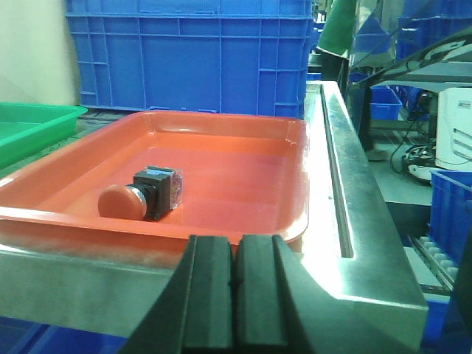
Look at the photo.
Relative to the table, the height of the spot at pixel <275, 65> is 7.5cm.
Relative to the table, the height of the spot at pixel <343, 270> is 0.0cm.
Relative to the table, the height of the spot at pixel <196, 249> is 7.7cm.
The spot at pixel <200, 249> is 7.7cm above the table.
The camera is 13.6cm above the table.
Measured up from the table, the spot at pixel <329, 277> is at 0.0cm.
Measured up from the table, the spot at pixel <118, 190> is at 1.7cm.
